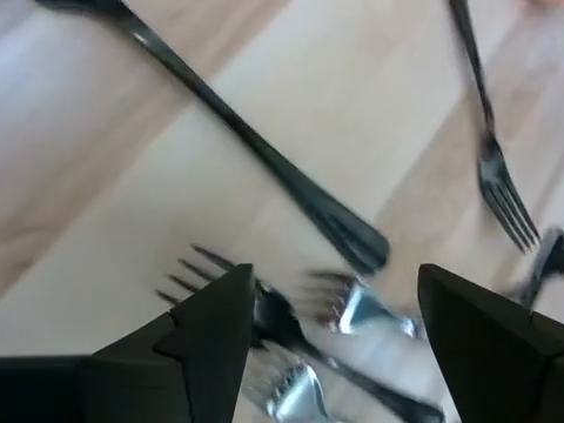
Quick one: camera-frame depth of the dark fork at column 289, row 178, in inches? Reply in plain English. From the viewpoint of this photo, the dark fork at column 289, row 178 is 5.6 inches away.
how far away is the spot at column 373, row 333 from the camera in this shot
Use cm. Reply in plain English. The z-distance from the camera to the spot at column 373, row 333 is 16.8 centimetres.
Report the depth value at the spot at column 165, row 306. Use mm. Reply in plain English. The spot at column 165, row 306 sits 127 millimetres from the camera.
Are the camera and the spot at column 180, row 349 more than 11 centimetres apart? no
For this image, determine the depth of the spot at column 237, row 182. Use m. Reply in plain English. The estimated depth of the spot at column 237, row 182 from the camera is 0.135 metres.
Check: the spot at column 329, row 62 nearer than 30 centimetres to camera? yes
